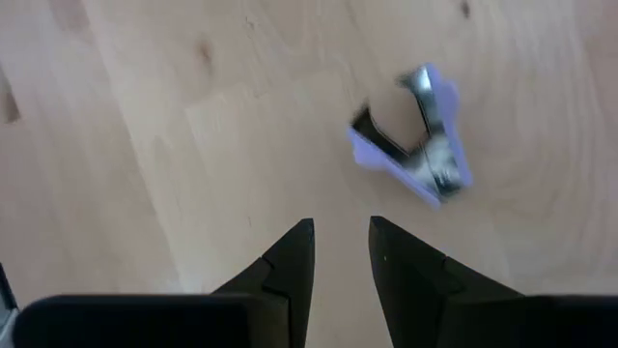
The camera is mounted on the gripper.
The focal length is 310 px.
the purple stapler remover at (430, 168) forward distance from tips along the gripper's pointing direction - 2.9 centimetres
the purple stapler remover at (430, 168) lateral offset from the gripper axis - right 4.0 centimetres
